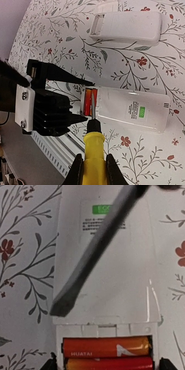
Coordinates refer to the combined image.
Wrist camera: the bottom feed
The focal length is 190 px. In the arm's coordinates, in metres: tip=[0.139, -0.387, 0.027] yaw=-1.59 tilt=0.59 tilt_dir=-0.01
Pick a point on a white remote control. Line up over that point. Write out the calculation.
White remote control: at (123, 272)
Going straight down, the gripper lands at: (108, 368)
Gap right in the image ≈ 0.008 m
Gap up in the image ≈ 0.051 m
Image right, in the arm's axes = (cos(yaw), sin(yaw)) = (cos(-1.59), sin(-1.59)) = (-0.019, -1.000)
Image up, in the arm's axes = (-sin(yaw), cos(yaw)) = (1.000, -0.019)
Move = gap right * image right + gap up * image up = 0.008 * (-0.019, -1.000) + 0.051 * (1.000, -0.019) = (0.051, -0.009) m
Goal = tip + move = (0.139, -0.387) + (0.051, -0.009) = (0.190, -0.396) m
Length of the move = sqrt(0.051^2 + (-0.009)^2) = 0.052 m
Lined up to begin with (within 0.02 m)? 0.052 >= 0.02, so no
